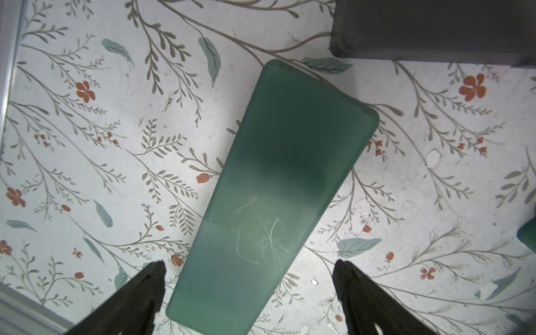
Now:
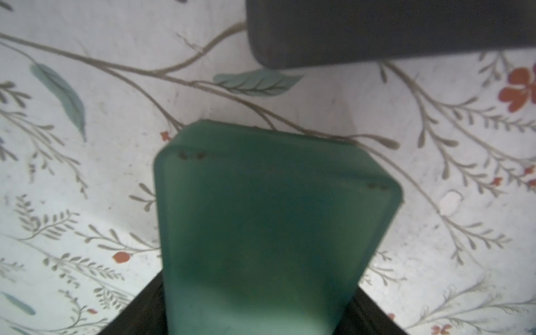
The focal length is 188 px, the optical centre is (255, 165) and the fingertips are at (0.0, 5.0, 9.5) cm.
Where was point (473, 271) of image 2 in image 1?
[450, 217]
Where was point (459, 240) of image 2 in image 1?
[439, 189]
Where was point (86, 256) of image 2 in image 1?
[177, 175]
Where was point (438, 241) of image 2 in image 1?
[426, 188]
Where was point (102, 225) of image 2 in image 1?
[199, 149]
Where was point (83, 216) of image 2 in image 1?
[189, 140]
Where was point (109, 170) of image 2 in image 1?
[220, 108]
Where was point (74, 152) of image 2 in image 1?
[202, 93]
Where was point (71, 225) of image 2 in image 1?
[177, 147]
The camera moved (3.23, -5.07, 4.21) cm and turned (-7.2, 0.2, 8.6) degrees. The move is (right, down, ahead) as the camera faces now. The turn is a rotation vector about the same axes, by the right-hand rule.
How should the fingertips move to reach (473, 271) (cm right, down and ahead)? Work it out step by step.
In image 1: (450, 217)
Lens distortion: small
Corrected for the turn = (450, 217) rotated by (7.2, -0.2, -8.6) degrees = (449, 163)
Shift in y = 163 - 271 = -108 px
Pixels from centre = 163 - 165 = -2 px
Depth = (focal length · move down - pixels from centre · move ahead) / shift = (188 · (-5.07) - (-2) · 4.21) / (-108) = (-953.16 - (-8.42)) / (-108) = -944.74 / (-108) = 8.7 cm
Right of the camera ≈ 10.2 cm
Down from the camera ≈ 4.6 cm
Offset = (right, down, depth) - fingertips = (10.2, 4.6, 8.7) - (0.0, 5.0, 9.5) = (10.2, -0.4, -0.8) cm
Between the fingers? no
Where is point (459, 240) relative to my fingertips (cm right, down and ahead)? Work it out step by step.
In image 1: (439, 189)
Lens distortion: small
Corrected for the turn = (439, 189) rotated by (7.2, -0.2, -8.6) degrees = (438, 138)
Shift in y = 138 - 240 = -102 px
Pixels from centre = 138 - 165 = -27 px
Depth = (focal length · move down - pixels from centre · move ahead) / shift = (188 · (-5.07) - (-27) · 4.21) / (-102) = (-953.16 - (-113.67)) / (-102) = -839.49 / (-102) = 8.2 cm
Right of the camera ≈ 9.0 cm
Down from the camera ≈ 3.1 cm
Offset = (right, down, depth) - fingertips = (9.0, 3.1, 8.2) - (0.0, 5.0, 9.5) = (9.0, -1.9, -1.3) cm
Between the fingers? no
